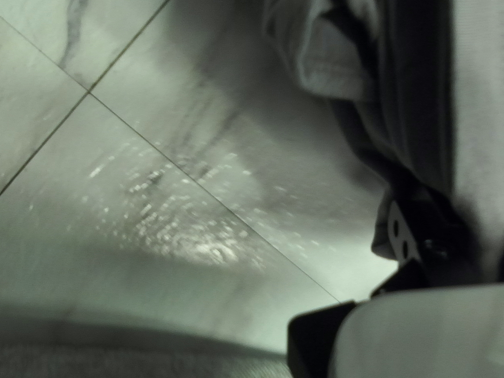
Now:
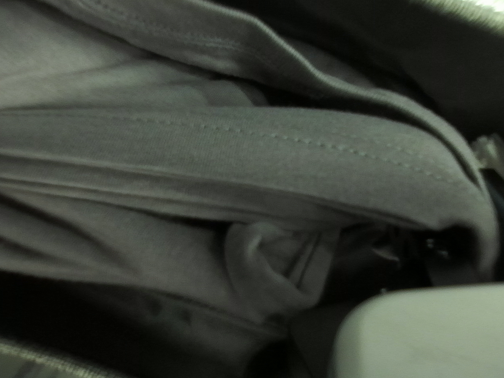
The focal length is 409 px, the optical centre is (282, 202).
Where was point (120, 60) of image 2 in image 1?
out of view
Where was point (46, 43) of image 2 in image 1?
out of view
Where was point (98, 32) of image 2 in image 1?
out of view
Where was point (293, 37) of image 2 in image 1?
out of view
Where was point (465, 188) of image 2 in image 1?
moved
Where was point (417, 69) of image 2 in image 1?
out of view
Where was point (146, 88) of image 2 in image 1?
out of view
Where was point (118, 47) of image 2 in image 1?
out of view
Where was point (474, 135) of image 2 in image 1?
out of view
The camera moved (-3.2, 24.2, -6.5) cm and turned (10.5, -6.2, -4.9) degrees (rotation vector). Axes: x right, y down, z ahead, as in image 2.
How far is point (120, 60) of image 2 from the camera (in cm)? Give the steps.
Match in image 1: out of view, so can't triangulate
Depth ≈ 12.7 cm
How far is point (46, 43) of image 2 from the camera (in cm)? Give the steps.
Match in image 1: out of view, so can't triangulate
Depth ≈ 11.9 cm
